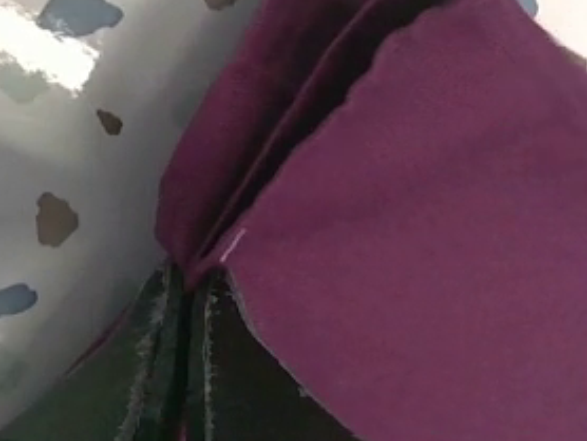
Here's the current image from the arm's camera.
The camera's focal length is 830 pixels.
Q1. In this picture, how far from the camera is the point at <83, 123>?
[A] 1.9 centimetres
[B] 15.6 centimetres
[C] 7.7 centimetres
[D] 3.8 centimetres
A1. B

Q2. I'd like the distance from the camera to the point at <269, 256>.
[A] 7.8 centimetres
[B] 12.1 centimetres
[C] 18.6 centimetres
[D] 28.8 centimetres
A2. C

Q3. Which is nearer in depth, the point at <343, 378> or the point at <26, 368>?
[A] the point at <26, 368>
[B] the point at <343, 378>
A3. A

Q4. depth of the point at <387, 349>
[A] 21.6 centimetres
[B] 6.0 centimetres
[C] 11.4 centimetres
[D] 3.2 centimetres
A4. A

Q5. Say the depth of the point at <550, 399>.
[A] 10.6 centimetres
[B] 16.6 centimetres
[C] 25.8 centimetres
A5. C

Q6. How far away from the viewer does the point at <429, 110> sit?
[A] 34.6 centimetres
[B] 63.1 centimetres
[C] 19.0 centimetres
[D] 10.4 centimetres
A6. C

